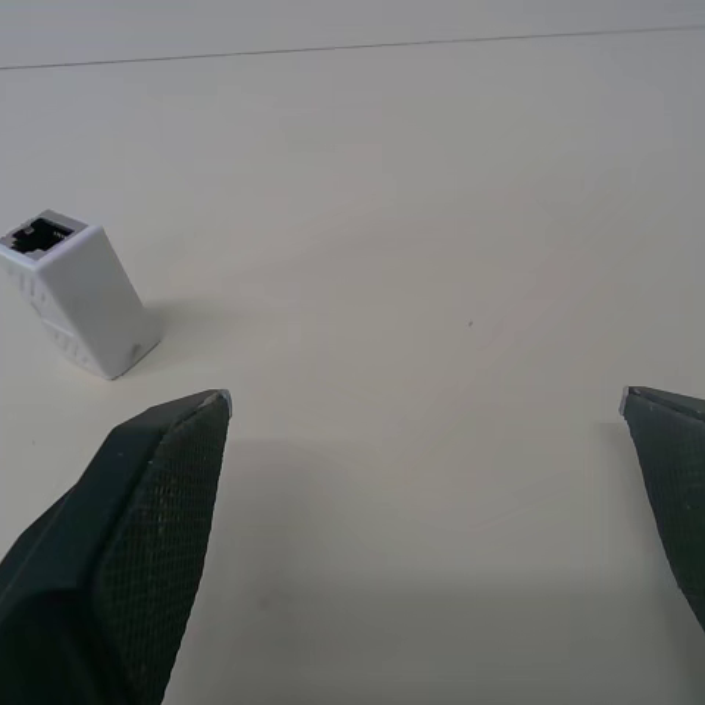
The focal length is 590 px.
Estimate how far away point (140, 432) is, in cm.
7.3
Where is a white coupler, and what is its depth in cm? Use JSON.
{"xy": [75, 291], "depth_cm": 12.4}
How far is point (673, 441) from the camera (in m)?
0.084
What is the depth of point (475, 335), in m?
0.140
